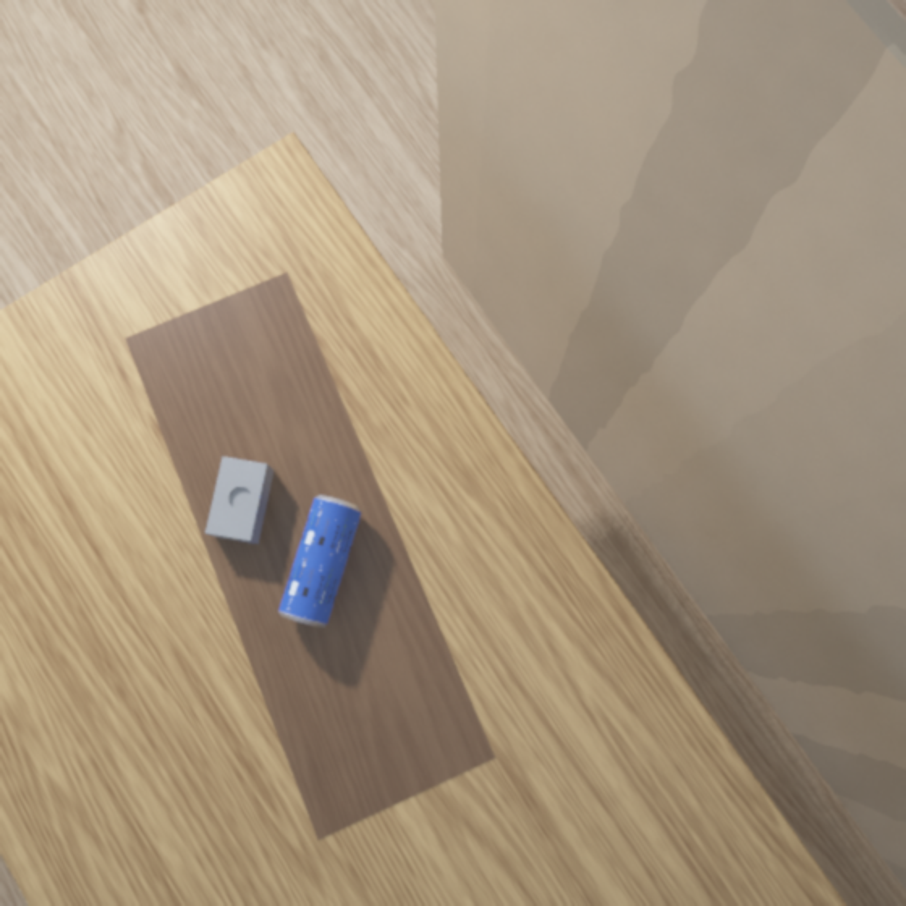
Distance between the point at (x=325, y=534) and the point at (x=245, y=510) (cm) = 10 centimetres
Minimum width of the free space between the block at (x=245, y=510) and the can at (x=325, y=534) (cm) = 5 centimetres
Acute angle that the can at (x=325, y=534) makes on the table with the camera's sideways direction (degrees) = 74 deg
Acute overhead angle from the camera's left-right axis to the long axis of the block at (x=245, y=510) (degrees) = 80 deg
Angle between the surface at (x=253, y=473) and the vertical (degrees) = 90 deg
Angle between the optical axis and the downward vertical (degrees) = 11 deg
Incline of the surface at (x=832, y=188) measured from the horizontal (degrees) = 90 deg
